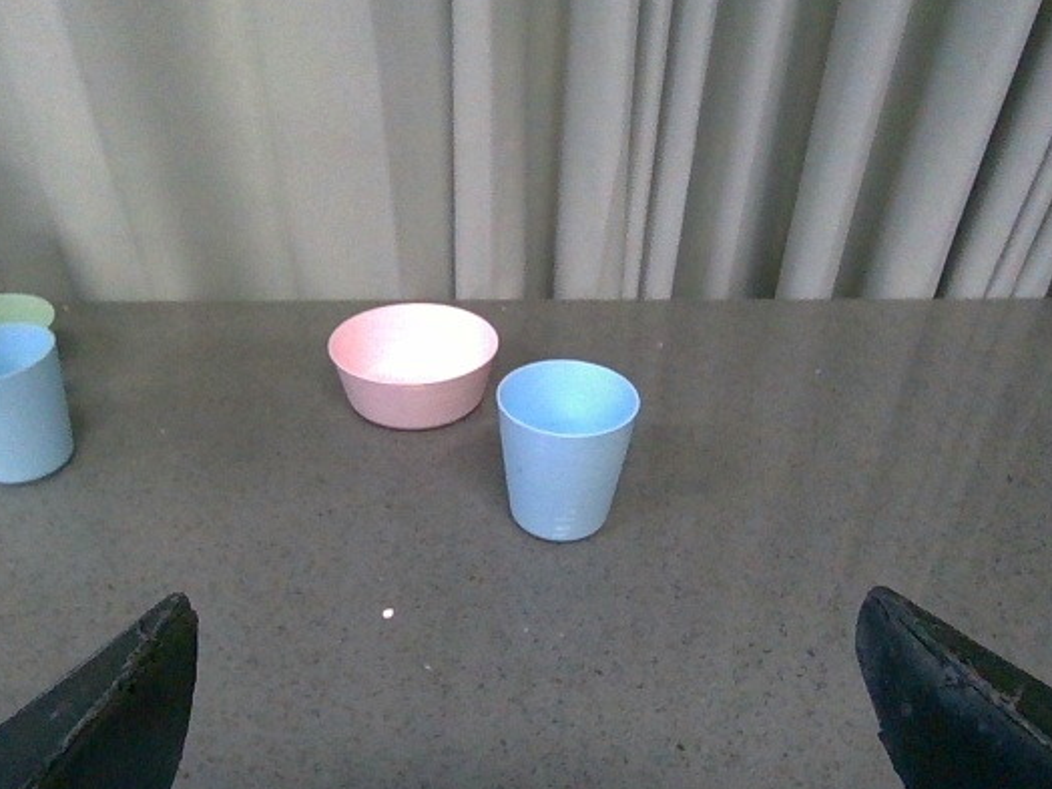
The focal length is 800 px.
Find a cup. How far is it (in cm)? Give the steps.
Location: (567, 412)
Endpoints: (530, 532), (578, 362)
Apparent size = sqrt((578 - 530)^2 + (532 - 362)^2) = 177 px
Physical size ≈ 10.4 cm
Distance = focal length * physical size / apparent size = 800 * 10.4 / 177 = 47.0 cm
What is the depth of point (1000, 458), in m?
0.528
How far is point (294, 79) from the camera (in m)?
0.634
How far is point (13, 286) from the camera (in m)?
0.772
